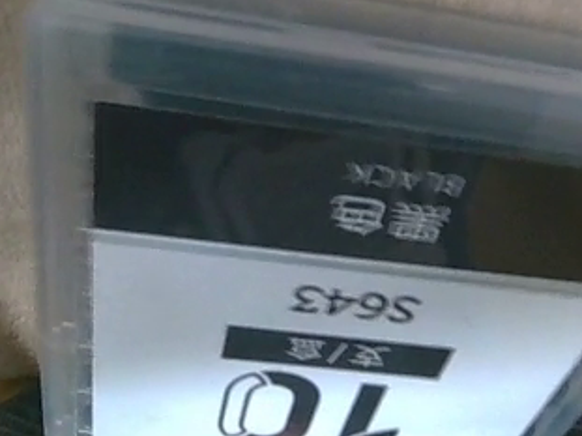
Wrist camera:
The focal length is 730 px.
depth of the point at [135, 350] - 70 millimetres
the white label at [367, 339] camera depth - 68 millimetres
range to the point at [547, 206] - 57 millimetres
